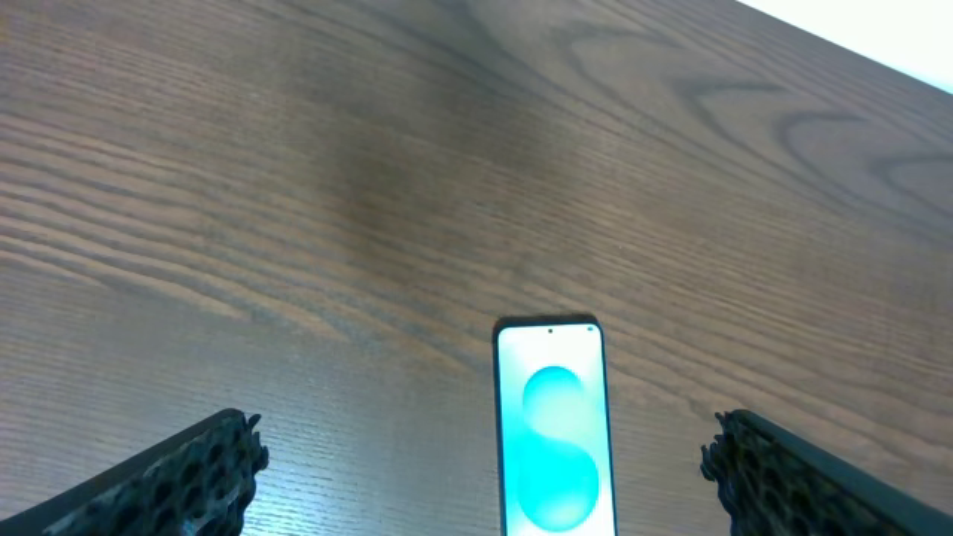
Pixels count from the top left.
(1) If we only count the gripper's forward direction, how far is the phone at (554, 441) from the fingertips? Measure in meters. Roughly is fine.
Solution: 0.16
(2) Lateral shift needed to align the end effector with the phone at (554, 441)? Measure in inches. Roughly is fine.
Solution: right 2
